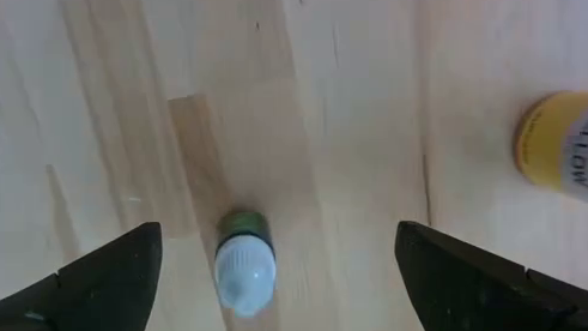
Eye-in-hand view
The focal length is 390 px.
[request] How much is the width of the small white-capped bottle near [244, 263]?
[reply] Probably around 1.8 centimetres.
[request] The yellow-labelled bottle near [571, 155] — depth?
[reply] Looks like 11.5 centimetres.
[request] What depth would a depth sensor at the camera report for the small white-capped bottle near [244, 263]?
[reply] Around 11.1 centimetres.
